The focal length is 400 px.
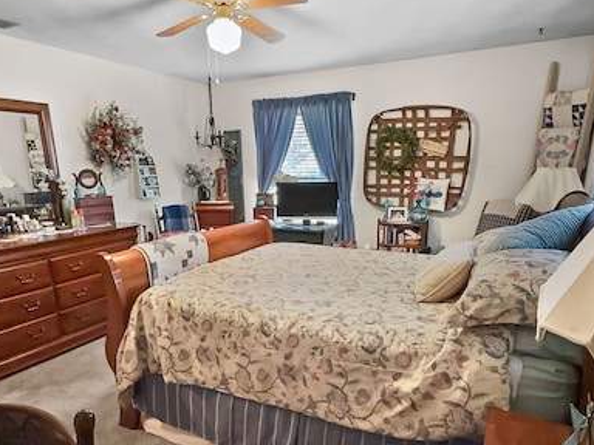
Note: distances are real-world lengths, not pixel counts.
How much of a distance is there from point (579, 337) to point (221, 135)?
5.07 m

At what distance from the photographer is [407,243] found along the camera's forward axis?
4217 millimetres

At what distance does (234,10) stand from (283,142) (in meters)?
2.57

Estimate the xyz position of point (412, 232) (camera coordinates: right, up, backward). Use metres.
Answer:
(1.19, -0.14, -4.22)

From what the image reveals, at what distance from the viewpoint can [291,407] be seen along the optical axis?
1.57 m

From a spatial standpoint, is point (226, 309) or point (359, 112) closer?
point (226, 309)

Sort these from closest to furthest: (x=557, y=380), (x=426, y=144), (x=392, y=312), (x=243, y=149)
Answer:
(x=557, y=380) → (x=392, y=312) → (x=426, y=144) → (x=243, y=149)

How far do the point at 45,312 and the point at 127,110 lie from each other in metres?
2.25

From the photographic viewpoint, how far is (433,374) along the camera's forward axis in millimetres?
1329

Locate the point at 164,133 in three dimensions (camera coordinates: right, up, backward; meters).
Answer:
(-1.50, 0.96, -4.68)

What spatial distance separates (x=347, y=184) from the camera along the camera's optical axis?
4.66 m

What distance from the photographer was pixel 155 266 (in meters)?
2.14

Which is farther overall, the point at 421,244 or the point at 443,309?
the point at 421,244

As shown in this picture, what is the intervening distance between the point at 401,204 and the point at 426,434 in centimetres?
334

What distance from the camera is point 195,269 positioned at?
2.30m

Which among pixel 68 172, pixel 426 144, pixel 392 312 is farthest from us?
pixel 426 144

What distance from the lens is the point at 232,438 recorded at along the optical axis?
5.76ft

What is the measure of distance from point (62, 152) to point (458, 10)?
3.31m

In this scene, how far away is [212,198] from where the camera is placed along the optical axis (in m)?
5.23

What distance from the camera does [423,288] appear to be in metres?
1.80

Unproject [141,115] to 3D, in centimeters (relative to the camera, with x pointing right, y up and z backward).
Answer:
(-164, 109, -437)

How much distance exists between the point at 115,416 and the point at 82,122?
2.72 m

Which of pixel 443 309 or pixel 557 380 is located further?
pixel 443 309
